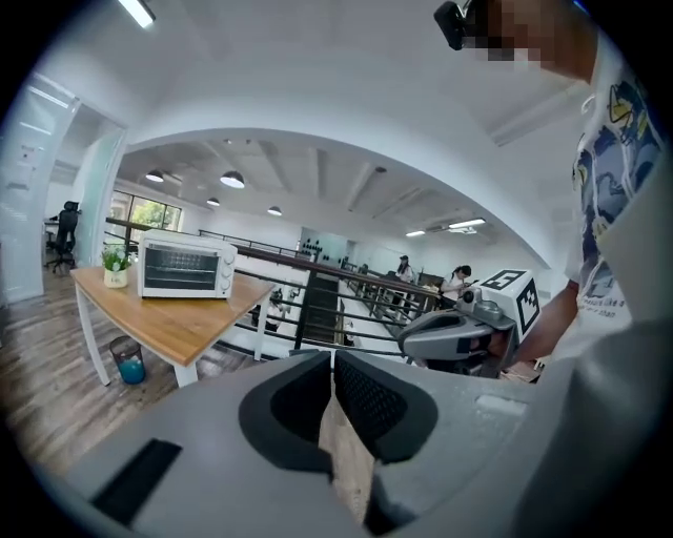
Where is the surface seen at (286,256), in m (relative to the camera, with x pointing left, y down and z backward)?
(0.458, -0.115, -1.394)

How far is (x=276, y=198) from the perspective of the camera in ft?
17.981

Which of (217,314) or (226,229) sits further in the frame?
(226,229)

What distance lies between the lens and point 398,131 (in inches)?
53.05

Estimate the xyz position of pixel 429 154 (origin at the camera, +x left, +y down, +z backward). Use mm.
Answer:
(-1049, -1308, -1425)

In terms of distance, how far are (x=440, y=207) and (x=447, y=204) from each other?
31.5 centimetres

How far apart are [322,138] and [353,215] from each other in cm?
513.5

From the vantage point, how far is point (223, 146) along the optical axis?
3.020 meters

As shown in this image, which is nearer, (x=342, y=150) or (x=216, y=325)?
(x=216, y=325)

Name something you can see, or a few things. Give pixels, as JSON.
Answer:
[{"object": "blue bucket", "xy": [129, 364]}]

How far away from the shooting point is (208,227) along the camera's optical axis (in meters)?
5.140

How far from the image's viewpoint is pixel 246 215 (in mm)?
5474

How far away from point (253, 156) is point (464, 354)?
526.1 centimetres

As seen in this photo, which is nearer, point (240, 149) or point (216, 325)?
point (216, 325)

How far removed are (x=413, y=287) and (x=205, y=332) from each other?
179.4 cm

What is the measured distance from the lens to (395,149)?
136.6cm

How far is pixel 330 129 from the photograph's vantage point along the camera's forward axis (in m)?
1.258

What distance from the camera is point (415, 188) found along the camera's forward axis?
11.896 ft
